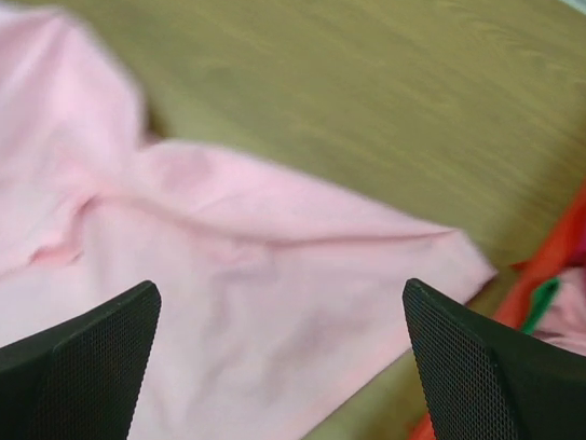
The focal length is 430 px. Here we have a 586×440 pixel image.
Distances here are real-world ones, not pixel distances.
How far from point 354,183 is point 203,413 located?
0.737 ft

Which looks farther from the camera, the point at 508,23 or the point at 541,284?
the point at 508,23

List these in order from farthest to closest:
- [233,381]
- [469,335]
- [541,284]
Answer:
1. [233,381]
2. [541,284]
3. [469,335]

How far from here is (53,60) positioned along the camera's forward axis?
409 mm

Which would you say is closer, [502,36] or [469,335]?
[469,335]

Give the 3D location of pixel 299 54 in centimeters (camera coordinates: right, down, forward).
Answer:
(0.6, -15.0, 38.9)

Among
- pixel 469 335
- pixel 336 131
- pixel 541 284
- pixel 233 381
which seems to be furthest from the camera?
pixel 336 131

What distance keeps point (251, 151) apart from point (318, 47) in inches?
4.47

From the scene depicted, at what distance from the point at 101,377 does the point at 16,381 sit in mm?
33

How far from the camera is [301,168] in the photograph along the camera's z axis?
1.205 ft

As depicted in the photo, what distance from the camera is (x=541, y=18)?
14.63 inches

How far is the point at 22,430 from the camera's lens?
0.245ft

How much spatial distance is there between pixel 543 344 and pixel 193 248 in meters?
0.31

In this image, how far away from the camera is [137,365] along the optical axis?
0.13m

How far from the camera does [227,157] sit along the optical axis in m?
0.37

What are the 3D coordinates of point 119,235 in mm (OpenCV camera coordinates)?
(-152, 14, 370)

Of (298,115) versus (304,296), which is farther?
(298,115)

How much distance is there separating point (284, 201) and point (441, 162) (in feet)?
0.45

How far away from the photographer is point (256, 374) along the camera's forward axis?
336 millimetres

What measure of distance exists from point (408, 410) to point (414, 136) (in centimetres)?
22.3

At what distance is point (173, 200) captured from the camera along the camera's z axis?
37.1 cm

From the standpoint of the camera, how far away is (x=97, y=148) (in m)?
0.39

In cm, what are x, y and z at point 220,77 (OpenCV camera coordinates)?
(-6.6, -13.1, 39.2)
